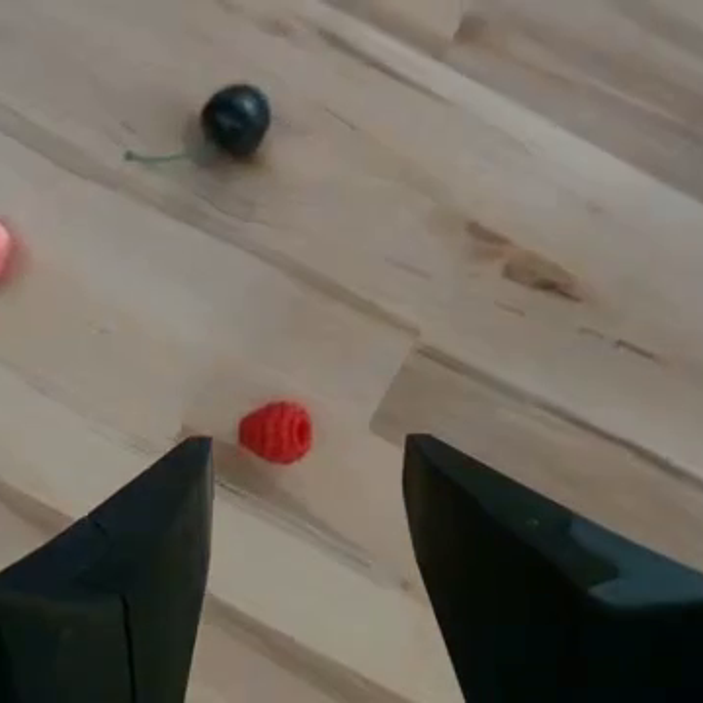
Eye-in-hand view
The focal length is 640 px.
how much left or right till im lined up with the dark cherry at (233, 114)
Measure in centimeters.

Something like 2.0 cm left.

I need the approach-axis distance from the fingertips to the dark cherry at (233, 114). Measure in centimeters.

Approx. 13.8 cm.

